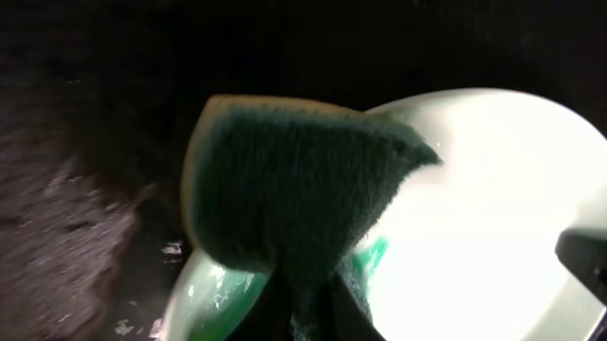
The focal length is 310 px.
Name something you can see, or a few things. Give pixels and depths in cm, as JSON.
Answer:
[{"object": "sponge", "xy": [295, 185], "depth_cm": 8.7}, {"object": "bright plate", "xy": [474, 208], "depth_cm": 13.1}]

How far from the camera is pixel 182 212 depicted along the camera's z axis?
100 mm

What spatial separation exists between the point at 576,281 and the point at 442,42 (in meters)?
0.15

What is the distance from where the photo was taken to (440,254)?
0.14 m

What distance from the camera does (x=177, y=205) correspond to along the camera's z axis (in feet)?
0.33

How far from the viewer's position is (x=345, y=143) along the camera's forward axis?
0.288ft

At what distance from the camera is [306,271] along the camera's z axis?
83 millimetres

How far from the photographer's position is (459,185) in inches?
4.89

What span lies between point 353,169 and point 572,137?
0.10m

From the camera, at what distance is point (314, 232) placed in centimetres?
8.7

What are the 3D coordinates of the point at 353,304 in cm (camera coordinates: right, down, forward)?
(1.0, 2.9, 6.7)

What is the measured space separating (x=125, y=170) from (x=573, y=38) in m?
0.16

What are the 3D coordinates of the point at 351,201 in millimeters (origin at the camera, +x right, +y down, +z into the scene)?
(13, 9, 89)

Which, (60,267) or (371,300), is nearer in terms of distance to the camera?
(60,267)

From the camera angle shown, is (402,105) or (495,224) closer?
(402,105)

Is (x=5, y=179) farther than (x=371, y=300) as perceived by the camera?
No

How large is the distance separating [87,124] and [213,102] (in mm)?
35

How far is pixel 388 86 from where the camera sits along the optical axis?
101 mm
